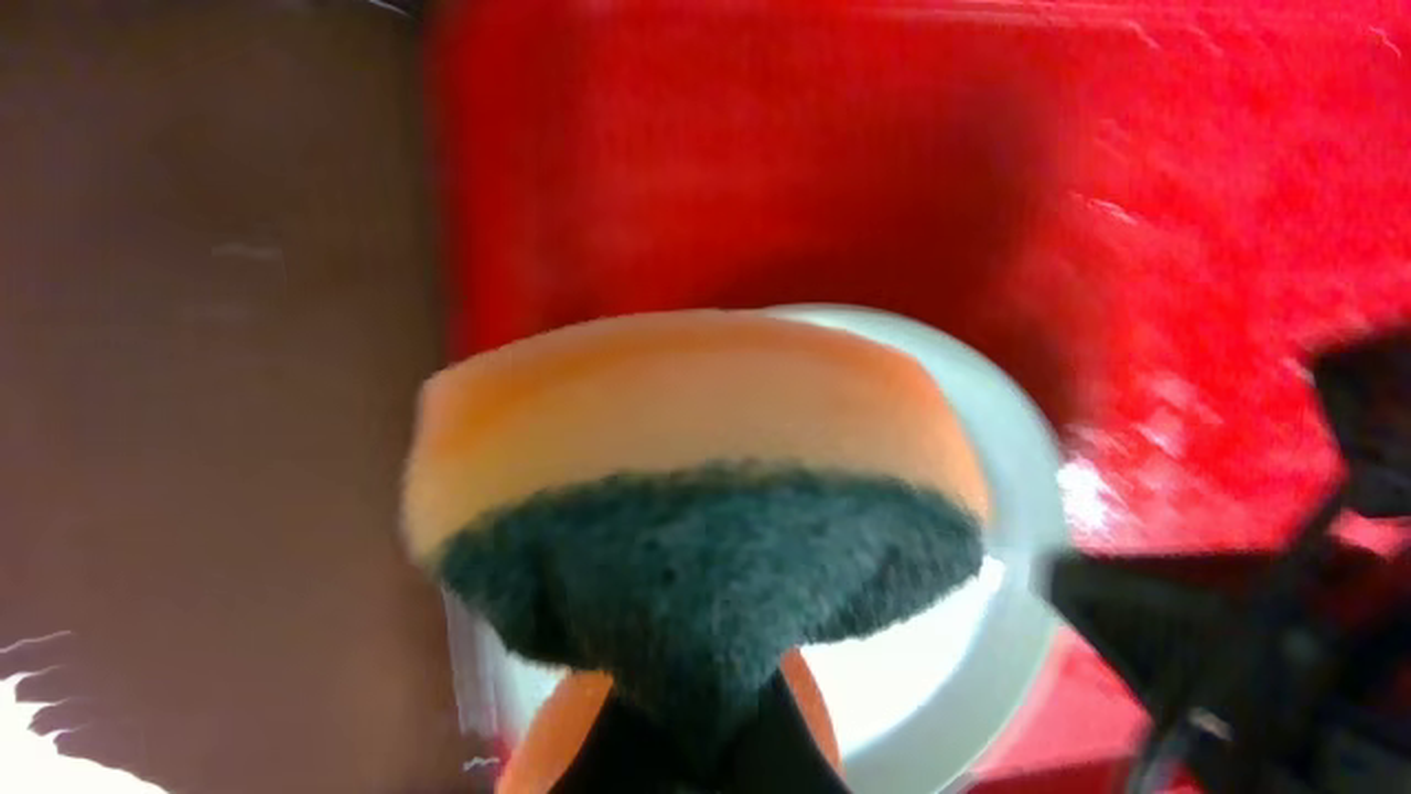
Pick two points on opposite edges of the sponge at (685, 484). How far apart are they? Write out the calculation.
Actual span: about 4.0 cm
Endpoints: (568, 329), (804, 642)
Span in pixels = sqrt((804 - 568)^2 + (642 - 329)^2) = 392 px
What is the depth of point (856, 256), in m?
0.218
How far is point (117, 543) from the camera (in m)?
0.195
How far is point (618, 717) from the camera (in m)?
0.066
